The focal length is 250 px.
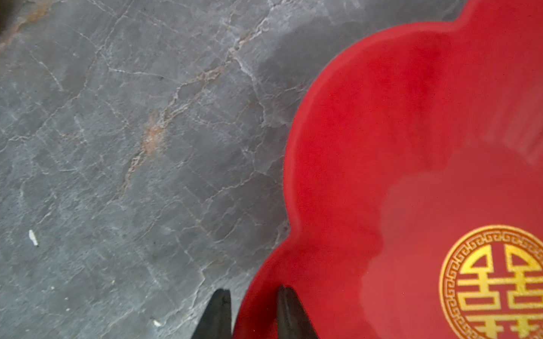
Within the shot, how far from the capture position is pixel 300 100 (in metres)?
0.137

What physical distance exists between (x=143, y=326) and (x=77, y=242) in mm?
56

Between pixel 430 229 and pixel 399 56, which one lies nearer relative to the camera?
pixel 399 56

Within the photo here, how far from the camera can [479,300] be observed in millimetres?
134

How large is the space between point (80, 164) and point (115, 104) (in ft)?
0.122

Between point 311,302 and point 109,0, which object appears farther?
point 109,0

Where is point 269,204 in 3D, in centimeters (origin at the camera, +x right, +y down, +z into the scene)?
(-0.2, 1.7, 13.7)

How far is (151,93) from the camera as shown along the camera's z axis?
5.35 inches

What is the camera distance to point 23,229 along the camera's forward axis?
5.25 inches

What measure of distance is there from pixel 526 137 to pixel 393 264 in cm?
8.7

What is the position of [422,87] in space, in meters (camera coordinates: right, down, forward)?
(0.068, -0.035, 0.119)

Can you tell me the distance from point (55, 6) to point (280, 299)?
0.625ft

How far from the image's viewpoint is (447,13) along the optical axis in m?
0.140

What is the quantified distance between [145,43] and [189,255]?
0.114m

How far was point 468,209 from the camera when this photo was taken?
13.4 centimetres

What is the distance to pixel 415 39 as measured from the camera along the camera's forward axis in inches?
4.24

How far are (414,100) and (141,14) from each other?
15.1 cm

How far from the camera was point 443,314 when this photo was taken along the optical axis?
13.3 cm

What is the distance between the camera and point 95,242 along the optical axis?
13.4 centimetres

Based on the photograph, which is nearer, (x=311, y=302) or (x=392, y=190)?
(x=311, y=302)

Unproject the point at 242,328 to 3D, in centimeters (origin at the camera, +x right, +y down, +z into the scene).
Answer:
(-1.0, 4.7, 8.3)
